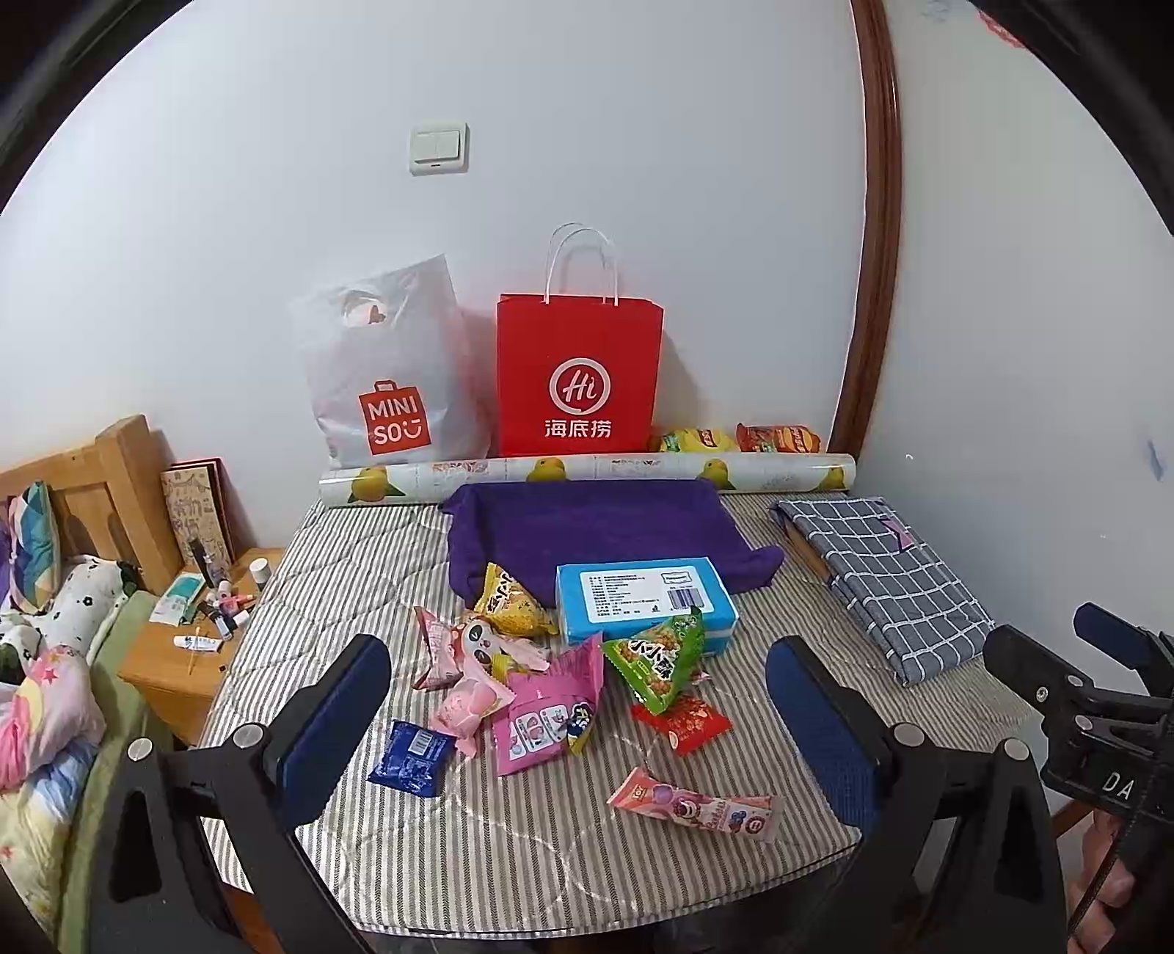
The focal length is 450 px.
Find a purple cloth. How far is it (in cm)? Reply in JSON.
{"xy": [523, 528], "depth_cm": 57.3}
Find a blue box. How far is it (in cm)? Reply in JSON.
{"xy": [617, 601], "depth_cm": 38.9}
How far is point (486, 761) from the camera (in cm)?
30.6
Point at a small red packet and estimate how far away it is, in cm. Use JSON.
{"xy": [690, 723], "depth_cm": 31.4}
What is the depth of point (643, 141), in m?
0.527
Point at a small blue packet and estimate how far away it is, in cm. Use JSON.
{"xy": [413, 756], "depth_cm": 28.5}
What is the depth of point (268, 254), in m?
0.513
